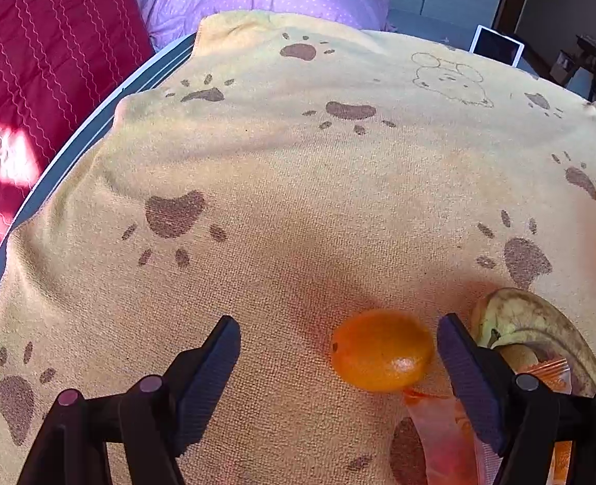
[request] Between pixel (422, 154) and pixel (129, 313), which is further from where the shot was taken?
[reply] Pixel (422, 154)
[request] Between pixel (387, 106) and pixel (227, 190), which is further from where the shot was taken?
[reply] Pixel (387, 106)
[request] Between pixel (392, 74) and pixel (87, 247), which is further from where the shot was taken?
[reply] Pixel (392, 74)
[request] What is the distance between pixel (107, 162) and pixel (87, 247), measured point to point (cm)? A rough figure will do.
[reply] 8 centimeters
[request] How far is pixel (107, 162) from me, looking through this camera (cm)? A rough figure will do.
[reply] 22 centimeters
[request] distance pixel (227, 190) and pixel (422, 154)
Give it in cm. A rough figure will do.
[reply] 14 centimeters
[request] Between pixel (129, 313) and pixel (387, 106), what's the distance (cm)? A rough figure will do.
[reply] 26 centimeters
